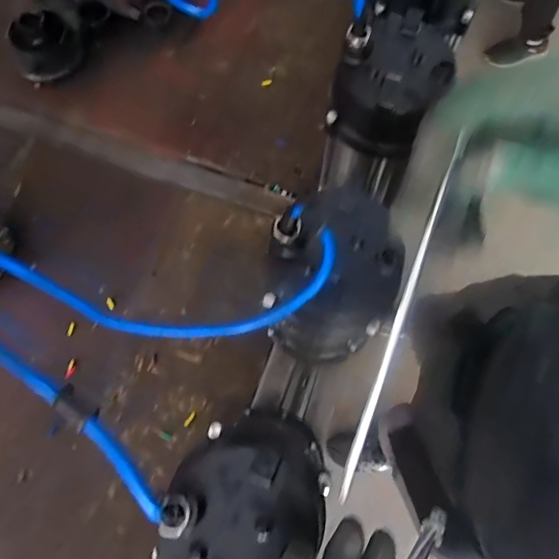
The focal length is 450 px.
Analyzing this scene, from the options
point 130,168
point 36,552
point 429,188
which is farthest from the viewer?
point 130,168

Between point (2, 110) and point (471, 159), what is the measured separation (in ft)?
2.39

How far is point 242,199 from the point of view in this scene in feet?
2.10

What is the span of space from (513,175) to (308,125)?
537 mm

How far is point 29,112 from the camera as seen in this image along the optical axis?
27.00 inches

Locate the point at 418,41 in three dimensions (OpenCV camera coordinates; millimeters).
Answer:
(129, -222, 402)

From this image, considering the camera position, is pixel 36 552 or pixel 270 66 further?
pixel 270 66

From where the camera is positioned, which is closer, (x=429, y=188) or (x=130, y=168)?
(x=429, y=188)

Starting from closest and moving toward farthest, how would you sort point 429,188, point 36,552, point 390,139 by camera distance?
1. point 429,188
2. point 390,139
3. point 36,552

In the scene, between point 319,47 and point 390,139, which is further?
point 319,47

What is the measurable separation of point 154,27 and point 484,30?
57.76 inches

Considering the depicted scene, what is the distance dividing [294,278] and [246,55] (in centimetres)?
48.1

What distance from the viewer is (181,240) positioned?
0.63 m

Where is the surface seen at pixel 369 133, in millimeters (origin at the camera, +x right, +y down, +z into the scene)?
(87, -143, 427)

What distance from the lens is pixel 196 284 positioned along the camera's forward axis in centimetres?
61.9

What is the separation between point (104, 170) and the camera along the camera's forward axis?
2.029ft

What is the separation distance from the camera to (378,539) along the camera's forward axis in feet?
0.85

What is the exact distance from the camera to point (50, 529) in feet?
1.84

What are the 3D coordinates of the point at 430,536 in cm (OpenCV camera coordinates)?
(9.8, 16.6, 29.3)

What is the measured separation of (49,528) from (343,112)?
0.58 metres

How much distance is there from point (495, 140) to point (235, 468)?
0.863 ft

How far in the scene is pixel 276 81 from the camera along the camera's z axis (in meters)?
0.69

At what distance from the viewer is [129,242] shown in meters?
0.61
